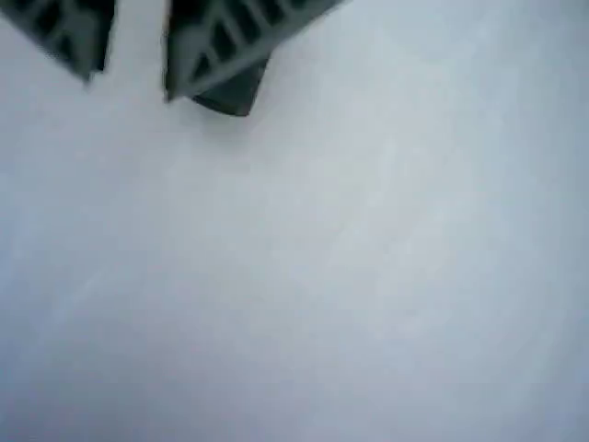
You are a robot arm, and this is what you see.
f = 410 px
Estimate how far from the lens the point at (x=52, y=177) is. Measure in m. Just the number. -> 0.258
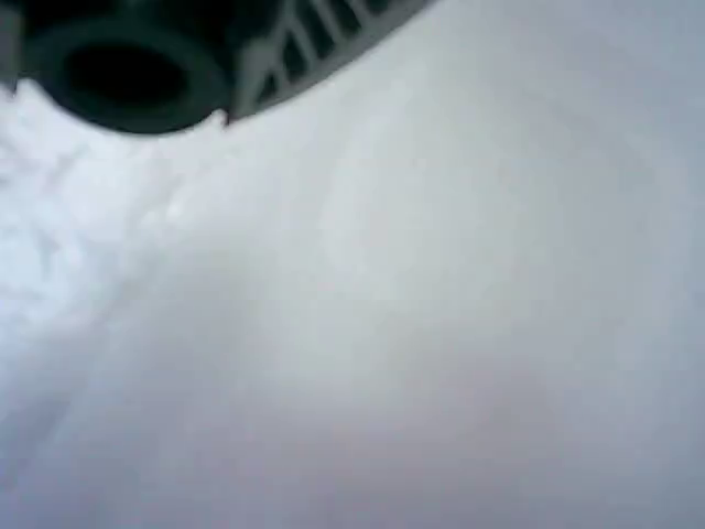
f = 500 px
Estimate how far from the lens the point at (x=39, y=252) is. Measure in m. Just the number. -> 0.177
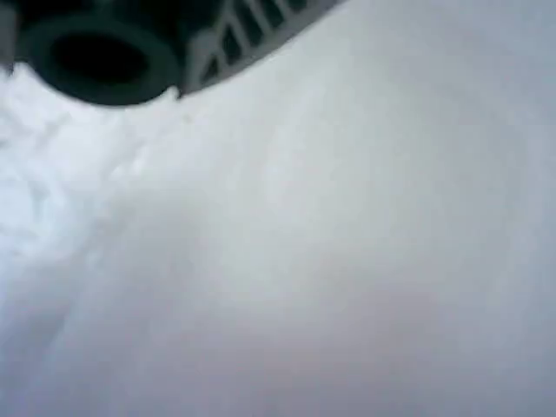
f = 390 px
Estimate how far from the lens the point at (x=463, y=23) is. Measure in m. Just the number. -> 0.152
